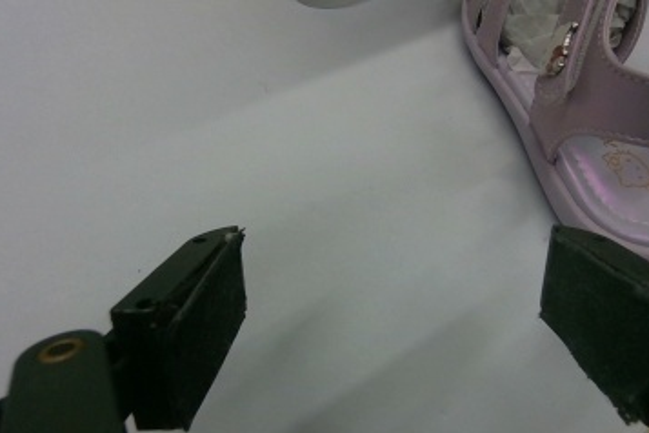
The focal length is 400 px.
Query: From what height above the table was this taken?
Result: approximately 12.0 centimetres
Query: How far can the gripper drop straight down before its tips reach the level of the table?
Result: approximately 2.1 centimetres
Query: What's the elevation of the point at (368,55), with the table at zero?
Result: approximately 0.0 centimetres
